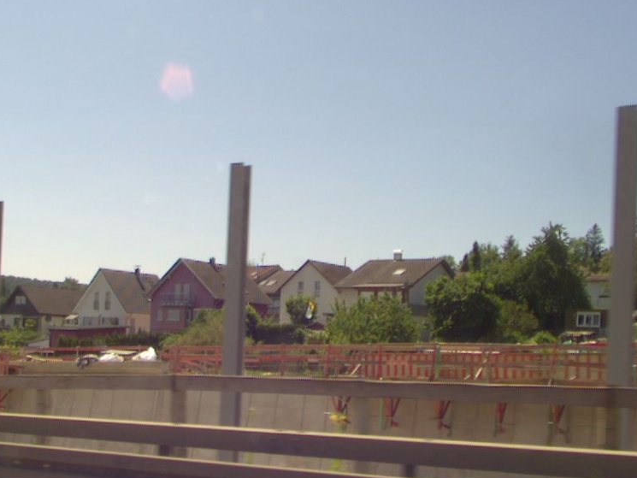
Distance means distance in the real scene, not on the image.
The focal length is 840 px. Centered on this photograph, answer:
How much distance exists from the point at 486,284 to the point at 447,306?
4.47 metres

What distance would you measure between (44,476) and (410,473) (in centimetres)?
295

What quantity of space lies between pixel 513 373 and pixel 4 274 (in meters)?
20.6

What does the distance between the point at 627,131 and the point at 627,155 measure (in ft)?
0.82

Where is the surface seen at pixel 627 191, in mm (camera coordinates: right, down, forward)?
(3273, -462, 9526)

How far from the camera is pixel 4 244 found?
46.1 ft

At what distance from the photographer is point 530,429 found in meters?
29.8

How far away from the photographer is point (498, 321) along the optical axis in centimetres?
8025

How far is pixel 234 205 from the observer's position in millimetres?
11763

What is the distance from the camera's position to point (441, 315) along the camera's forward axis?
3103 inches

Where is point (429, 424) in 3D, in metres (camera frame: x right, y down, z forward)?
(4.11, 6.67, 31.41)

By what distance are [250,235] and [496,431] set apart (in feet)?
68.7

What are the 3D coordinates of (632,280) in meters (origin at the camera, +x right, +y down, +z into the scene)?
(3.33, 0.46, 9.40)

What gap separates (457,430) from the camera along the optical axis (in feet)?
101

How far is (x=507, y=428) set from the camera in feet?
98.8

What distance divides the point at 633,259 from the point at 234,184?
5.20 metres

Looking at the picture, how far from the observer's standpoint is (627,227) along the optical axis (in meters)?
9.49

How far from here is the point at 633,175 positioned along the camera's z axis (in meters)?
9.54
